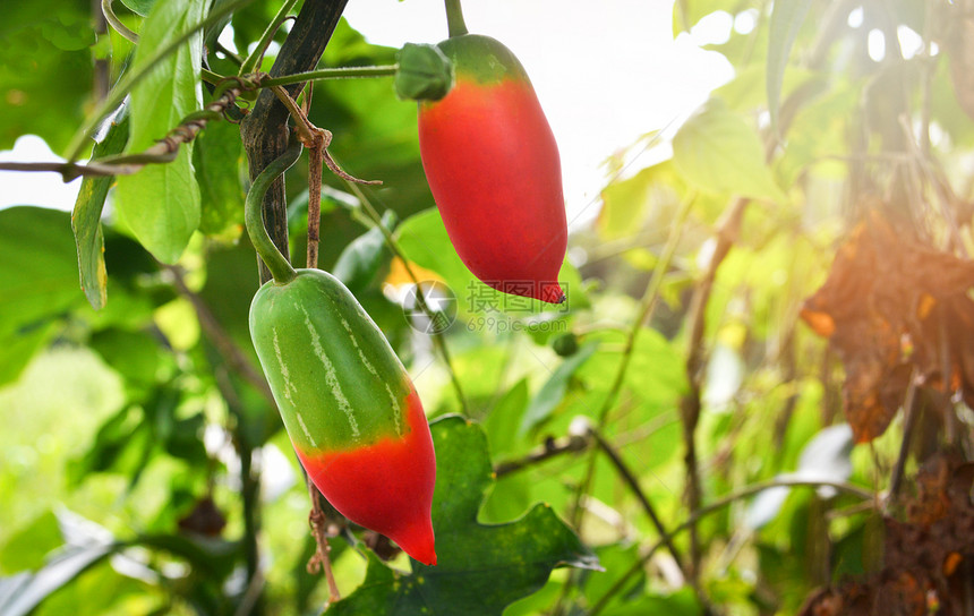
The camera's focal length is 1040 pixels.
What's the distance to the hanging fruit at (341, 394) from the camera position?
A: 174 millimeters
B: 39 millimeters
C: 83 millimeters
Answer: A
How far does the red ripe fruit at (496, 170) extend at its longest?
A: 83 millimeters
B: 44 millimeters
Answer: B
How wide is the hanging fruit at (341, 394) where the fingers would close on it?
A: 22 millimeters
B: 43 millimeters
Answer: A
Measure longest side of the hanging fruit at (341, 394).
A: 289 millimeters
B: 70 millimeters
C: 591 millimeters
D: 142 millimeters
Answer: B
